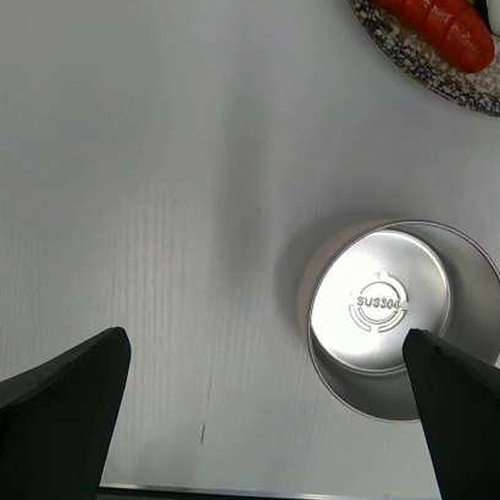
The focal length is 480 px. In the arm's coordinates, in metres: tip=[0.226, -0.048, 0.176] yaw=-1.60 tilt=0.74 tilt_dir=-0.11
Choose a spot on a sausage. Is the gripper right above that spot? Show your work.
Sausage: at (435, 9)
Going straight down, the gripper lands at: (252, 278)
Offset right in the picture ≈ 0.100 m
Offset up in the picture ≈ 0.158 m
Picture right, in the arm's axes = (cos(yaw), sin(yaw)) = (cos(-1.60), sin(-1.60)) = (-0.029, -1.000)
Picture up, in the arm's axes = (-sin(yaw), cos(yaw)) = (1.000, -0.029)
Move = offset right · picture right + offset up · picture up = 0.100 · (-0.029, -1.000) + 0.158 · (1.000, -0.029) = (0.155, -0.105) m
Target = tip + move = (0.226, -0.048) + (0.155, -0.105) = (0.381, -0.153) m
Length of the move = √(0.155² + (-0.105)²) = 0.187 m
Lined up (within 0.02 m)? 0.187 ≥ 0.02, so no
